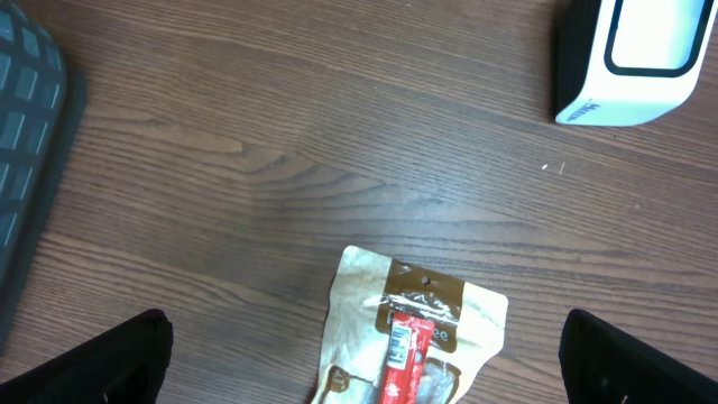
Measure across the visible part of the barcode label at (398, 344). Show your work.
Actual size ≈ 3.4 cm
Opposite edges: (395, 367), (402, 325)
Size in pixels = √((402 − 395)² + (367 − 325)²) = 43 px
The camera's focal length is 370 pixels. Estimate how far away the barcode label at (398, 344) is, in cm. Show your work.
Depth = focal length × actual size / size in pixels = 370 × 3.4 / 43 = 29.3 cm
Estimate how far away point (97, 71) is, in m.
0.332
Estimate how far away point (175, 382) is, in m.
0.319
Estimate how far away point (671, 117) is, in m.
0.345
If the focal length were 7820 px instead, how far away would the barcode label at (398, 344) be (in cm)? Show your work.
Depth = focal length × actual size / size in pixels = 7820 × 3.4 / 43 = 618.3 cm
